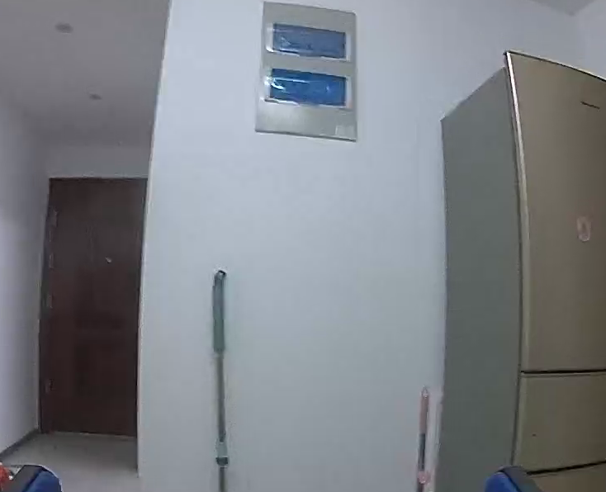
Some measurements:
From the viewpoint of this photo, the spot at pixel <274, 357> is 148 centimetres away.
The spot at pixel <274, 357> and the spot at pixel <48, 343> are 308 centimetres apart.
The depth of the spot at pixel <48, 343> is 376 centimetres.
The depth of the spot at pixel <253, 335> is 148 centimetres.
The estimated depth of the spot at pixel <120, 343> from the camera is 384 centimetres.
In camera coordinates, the spot at pixel <493, 105> has a depth of 131 centimetres.
In camera coordinates, the spot at pixel <278, 392> has a depth of 146 centimetres.
